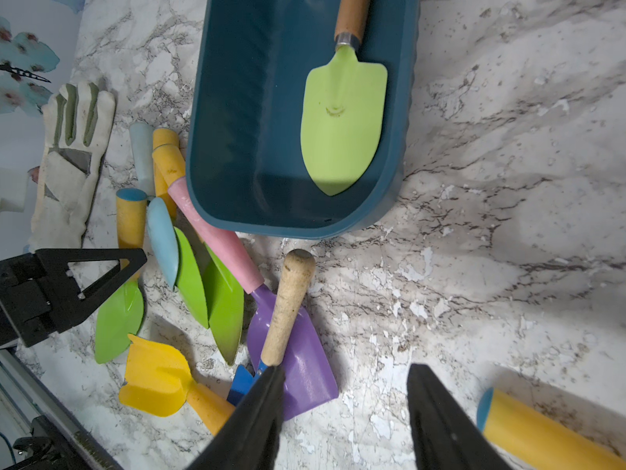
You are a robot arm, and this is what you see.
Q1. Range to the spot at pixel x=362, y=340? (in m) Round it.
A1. Approx. 0.20 m

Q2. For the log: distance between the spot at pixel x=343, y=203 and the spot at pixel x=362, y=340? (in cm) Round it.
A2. Approx. 10 cm

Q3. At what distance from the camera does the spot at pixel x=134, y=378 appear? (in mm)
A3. Approx. 303 mm

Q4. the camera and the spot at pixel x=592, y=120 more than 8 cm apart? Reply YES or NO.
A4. YES

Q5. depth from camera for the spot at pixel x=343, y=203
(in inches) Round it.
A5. Approx. 8 in

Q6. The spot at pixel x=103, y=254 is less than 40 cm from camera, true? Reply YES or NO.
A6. YES

